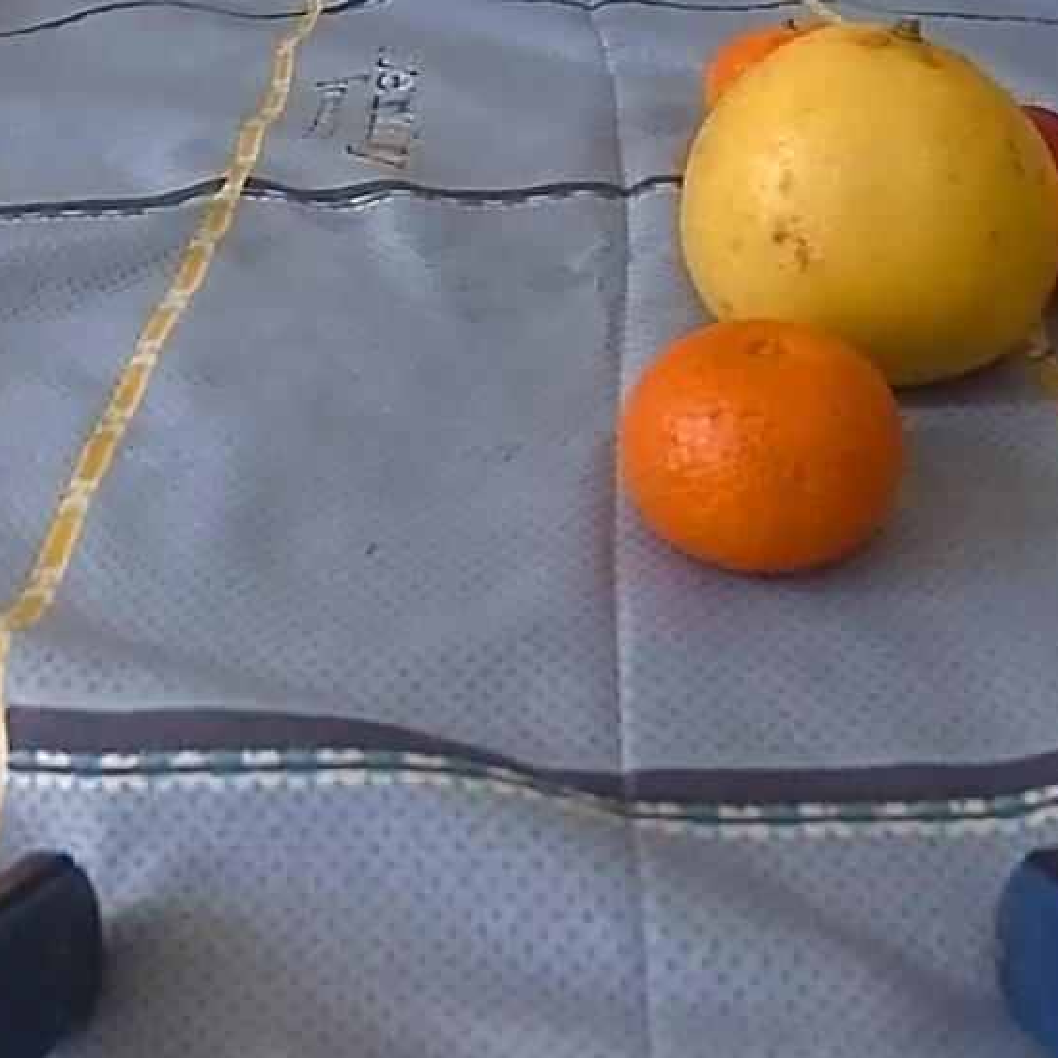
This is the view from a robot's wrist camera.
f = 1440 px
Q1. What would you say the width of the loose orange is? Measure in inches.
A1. 1.5 in

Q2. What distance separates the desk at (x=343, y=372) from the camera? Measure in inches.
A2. 9.4 in

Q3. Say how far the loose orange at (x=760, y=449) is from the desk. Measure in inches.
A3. 3.4 in

